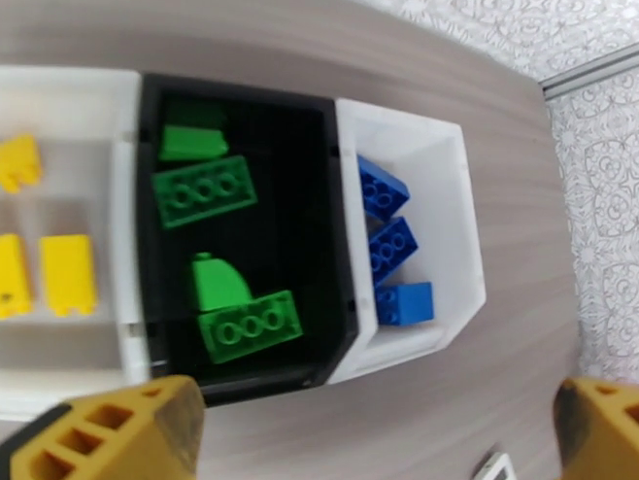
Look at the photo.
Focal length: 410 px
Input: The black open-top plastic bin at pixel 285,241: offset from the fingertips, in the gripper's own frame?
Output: left: 5.9 centimetres, down: 6.1 centimetres, forward: 17.8 centimetres
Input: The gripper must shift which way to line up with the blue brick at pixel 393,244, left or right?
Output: right
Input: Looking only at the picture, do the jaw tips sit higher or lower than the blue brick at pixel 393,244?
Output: lower
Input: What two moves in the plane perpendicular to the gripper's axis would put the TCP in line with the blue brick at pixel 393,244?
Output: right: 1.9 centimetres, down: 8.8 centimetres
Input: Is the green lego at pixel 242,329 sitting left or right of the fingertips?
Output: left
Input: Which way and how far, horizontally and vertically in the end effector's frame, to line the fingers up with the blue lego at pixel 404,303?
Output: right: 2.6 centimetres, down: 11.9 centimetres
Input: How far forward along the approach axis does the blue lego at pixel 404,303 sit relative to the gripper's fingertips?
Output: 18.3 centimetres
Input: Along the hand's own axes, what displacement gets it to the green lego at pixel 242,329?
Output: left: 8.0 centimetres, down: 8.9 centimetres, forward: 11.9 centimetres
